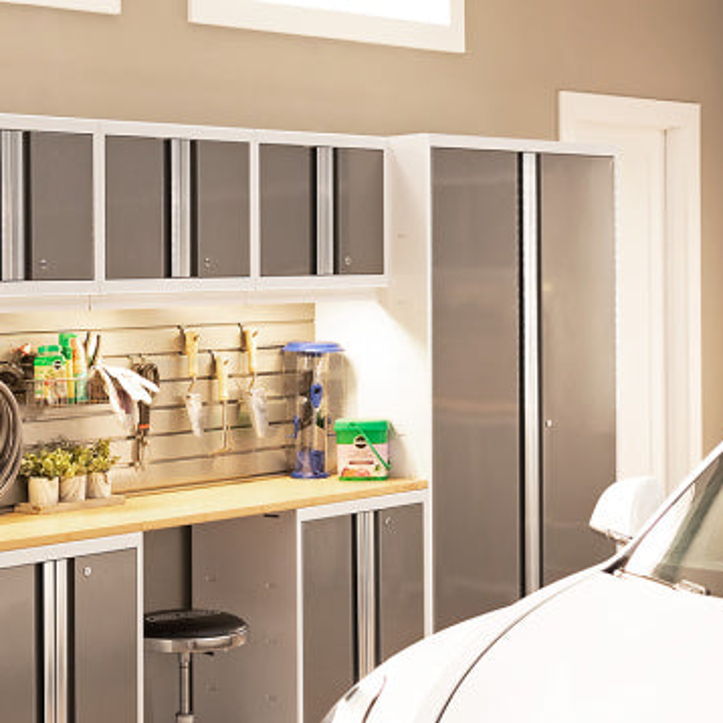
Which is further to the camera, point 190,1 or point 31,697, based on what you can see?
point 190,1

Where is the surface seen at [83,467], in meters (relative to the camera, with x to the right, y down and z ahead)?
(-0.71, 0.27, 4.56)

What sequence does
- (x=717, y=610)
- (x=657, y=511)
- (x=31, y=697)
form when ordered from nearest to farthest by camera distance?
(x=717, y=610) < (x=657, y=511) < (x=31, y=697)

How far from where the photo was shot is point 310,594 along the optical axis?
15.4 ft

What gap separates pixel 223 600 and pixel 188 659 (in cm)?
32

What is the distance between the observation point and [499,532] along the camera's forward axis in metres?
5.22

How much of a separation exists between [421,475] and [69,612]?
1.34 metres

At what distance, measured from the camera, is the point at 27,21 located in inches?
181

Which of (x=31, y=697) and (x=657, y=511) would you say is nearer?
(x=657, y=511)

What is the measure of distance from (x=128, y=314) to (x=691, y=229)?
2868 mm

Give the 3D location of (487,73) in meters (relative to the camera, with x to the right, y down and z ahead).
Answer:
(0.41, -0.93, 6.04)

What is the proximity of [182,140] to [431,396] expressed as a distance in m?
1.04

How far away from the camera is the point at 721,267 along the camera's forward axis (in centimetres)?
715

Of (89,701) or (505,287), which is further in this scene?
(505,287)

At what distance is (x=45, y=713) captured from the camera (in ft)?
13.0

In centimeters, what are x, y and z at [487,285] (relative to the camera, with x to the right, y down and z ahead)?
(36, -21, 521)

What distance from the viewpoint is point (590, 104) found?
6.49 metres

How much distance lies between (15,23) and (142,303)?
0.79 meters

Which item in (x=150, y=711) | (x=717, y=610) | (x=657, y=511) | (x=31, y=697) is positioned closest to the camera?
(x=717, y=610)

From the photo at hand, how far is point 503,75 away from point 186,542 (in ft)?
6.89

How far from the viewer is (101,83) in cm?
478

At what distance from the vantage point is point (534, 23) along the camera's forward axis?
6227mm

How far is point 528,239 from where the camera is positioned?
17.5 feet
